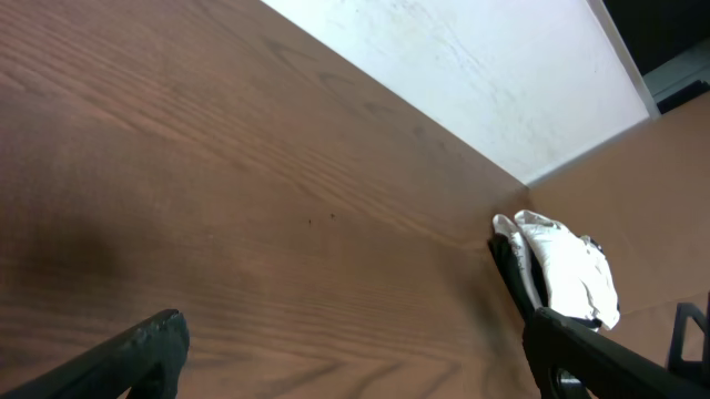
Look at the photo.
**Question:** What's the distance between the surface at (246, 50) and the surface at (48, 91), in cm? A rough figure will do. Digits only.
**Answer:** 25

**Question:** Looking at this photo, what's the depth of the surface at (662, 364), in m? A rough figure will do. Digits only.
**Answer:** 0.75

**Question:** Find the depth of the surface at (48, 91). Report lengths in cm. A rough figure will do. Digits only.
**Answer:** 27

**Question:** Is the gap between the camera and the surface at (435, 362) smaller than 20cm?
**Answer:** No.

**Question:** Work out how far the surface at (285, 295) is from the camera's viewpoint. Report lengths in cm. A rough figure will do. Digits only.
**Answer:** 33

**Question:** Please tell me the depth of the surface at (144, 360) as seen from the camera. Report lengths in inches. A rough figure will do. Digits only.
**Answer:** 3

